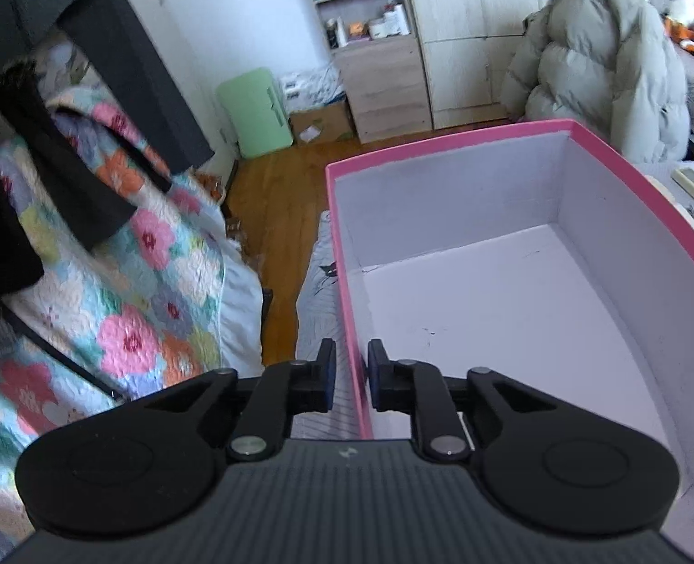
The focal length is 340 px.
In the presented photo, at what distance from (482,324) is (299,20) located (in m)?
1.987

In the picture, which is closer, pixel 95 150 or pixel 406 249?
pixel 406 249

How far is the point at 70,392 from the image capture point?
0.449m

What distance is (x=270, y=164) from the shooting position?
199.9cm

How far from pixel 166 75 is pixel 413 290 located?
688 mm

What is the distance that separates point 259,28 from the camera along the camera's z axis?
1510mm

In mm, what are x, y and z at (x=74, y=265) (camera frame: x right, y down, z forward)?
(-463, -23, 441)

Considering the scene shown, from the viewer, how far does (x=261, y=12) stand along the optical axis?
56.33 inches

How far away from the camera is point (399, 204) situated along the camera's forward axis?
24.2 centimetres

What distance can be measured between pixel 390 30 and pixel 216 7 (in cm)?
102.3

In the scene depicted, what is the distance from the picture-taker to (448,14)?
1244 mm

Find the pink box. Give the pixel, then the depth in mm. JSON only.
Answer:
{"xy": [342, 178], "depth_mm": 220}

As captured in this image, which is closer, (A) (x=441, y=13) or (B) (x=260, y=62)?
(A) (x=441, y=13)

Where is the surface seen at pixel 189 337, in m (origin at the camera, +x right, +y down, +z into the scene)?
(-0.406, 0.146, 0.804)

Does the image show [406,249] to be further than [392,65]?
No

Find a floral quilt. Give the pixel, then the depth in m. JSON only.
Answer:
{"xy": [114, 269], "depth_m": 0.632}

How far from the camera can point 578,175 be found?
0.693 feet

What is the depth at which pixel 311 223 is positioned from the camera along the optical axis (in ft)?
4.938

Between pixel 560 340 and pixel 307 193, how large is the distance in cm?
158.1
